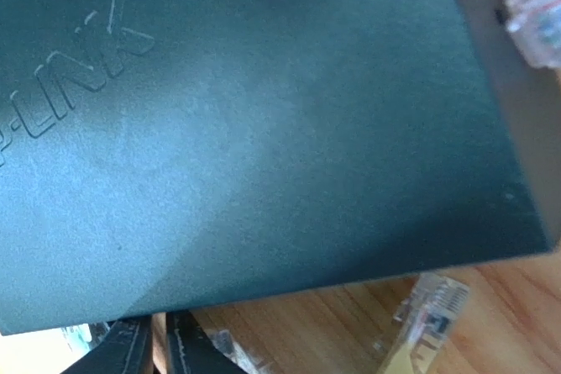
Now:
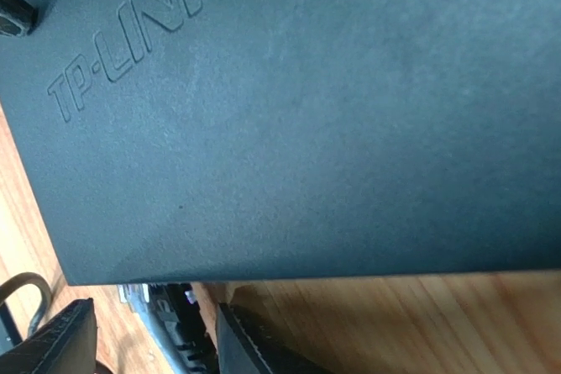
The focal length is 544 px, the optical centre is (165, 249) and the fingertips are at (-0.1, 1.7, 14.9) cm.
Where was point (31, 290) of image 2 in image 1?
out of view
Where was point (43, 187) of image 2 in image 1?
out of view
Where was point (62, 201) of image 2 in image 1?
out of view
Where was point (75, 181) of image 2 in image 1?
[1, 234]
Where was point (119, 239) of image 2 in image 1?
[55, 285]
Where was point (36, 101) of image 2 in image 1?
out of view
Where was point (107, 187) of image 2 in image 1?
[39, 237]
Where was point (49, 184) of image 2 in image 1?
out of view
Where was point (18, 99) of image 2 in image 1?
out of view
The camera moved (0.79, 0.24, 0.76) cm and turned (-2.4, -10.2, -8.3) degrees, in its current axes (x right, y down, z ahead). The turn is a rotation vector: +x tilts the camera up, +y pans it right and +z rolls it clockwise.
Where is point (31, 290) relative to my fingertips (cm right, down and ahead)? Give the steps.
Same point in image 1: out of view, so can't triangulate
Depth by eye ≈ 32.6 cm
Right of the camera = (x - centre x) · depth / focal length = (31 - 165) · 32.6 / 544 = -8.0 cm
Down from the camera = (y - centre y) · depth / focal length = (290 - 249) · 32.6 / 544 = 2.5 cm
Offset = (right, down, depth) - fingertips = (-8.0, 2.5, 32.6) - (-0.1, 1.7, 14.9) = (-7.9, 0.8, 17.7) cm
Between the fingers? no
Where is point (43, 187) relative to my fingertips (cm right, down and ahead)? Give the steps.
Same point in image 1: out of view, so can't triangulate
Depth by eye ≈ 16.7 cm
Right of the camera = (x - centre x) · depth / focal length = (43 - 165) · 16.7 / 544 = -3.7 cm
Down from the camera = (y - centre y) · depth / focal length = (187 - 249) · 16.7 / 544 = -1.9 cm
Offset = (right, down, depth) - fingertips = (-3.7, -1.9, 16.7) - (-0.1, 1.7, 14.9) = (-3.6, -3.6, 1.8) cm
Between the fingers? no
